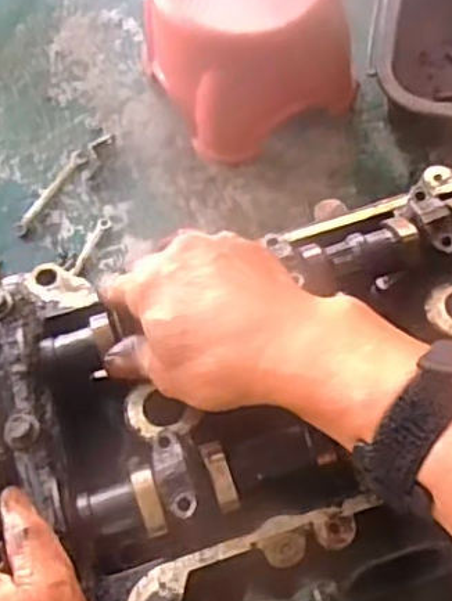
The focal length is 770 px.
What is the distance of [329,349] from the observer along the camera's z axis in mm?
309

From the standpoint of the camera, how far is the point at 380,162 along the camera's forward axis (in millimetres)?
1051

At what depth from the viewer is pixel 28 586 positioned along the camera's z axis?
0.306 meters

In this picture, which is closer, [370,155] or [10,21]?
[370,155]

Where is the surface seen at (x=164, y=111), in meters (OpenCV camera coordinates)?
(-0.086, -0.264, 1.112)

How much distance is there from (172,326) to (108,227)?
71.3 centimetres

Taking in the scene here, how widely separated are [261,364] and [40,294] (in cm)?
18.6

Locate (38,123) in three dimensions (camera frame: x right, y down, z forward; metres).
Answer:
(-0.260, -0.243, 1.096)

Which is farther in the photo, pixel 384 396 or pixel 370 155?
pixel 370 155

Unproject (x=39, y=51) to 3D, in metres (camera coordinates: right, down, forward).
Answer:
(-0.267, -0.354, 1.143)

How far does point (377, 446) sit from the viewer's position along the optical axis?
28.3cm

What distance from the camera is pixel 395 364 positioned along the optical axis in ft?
0.945

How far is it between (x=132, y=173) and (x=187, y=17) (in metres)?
0.226

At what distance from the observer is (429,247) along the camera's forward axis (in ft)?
1.397

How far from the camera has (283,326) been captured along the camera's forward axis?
32.3 centimetres

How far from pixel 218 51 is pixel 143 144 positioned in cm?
19.8

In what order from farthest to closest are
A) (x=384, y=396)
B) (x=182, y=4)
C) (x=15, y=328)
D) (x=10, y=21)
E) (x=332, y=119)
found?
(x=10, y=21), (x=332, y=119), (x=182, y=4), (x=15, y=328), (x=384, y=396)

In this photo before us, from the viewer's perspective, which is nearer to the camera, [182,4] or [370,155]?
[182,4]

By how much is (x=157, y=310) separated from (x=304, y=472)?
10.9 cm

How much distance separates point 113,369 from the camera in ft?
1.306

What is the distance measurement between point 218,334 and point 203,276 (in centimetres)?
3.4

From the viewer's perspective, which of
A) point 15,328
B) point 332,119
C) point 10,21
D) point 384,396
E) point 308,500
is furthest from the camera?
point 10,21

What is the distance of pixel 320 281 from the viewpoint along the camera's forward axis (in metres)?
0.430
